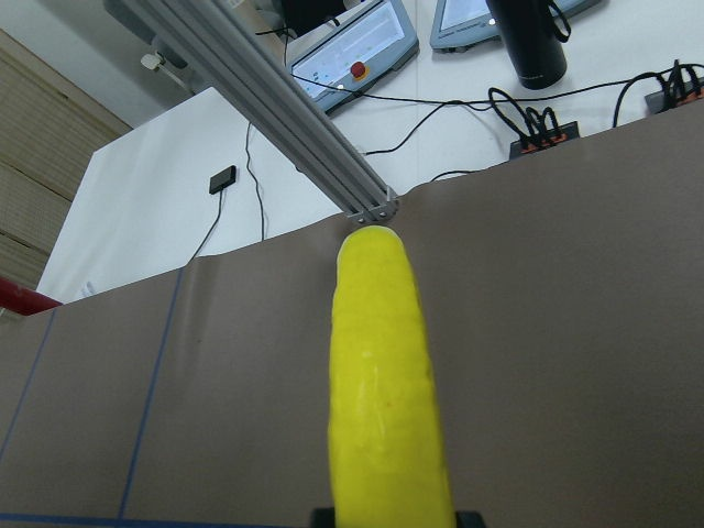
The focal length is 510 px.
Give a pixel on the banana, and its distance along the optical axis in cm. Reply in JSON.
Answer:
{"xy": [386, 373], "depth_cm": 14.7}

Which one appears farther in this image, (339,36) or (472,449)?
(339,36)

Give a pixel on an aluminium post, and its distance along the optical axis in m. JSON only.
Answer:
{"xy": [259, 116], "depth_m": 0.523}

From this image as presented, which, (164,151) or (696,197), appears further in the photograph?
(164,151)

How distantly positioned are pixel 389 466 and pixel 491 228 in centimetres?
46.5

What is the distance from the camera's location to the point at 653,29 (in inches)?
27.41

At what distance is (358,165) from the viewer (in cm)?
61.7

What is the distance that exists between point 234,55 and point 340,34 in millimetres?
659

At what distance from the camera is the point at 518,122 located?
74.4 centimetres

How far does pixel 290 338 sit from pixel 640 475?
404 millimetres

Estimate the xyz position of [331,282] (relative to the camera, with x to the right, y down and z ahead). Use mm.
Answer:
(-27, 26, 657)

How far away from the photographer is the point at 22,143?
2083mm

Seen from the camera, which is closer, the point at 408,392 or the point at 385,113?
the point at 408,392

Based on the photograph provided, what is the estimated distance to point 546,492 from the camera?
1.384 feet

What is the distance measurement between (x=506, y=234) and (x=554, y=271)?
0.229 ft

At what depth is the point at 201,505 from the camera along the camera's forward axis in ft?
1.99

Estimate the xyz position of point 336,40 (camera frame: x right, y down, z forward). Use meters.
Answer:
(-0.034, -0.464, 1.060)

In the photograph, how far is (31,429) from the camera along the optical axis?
2.886 ft

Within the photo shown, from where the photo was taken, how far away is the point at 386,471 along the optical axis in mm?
132
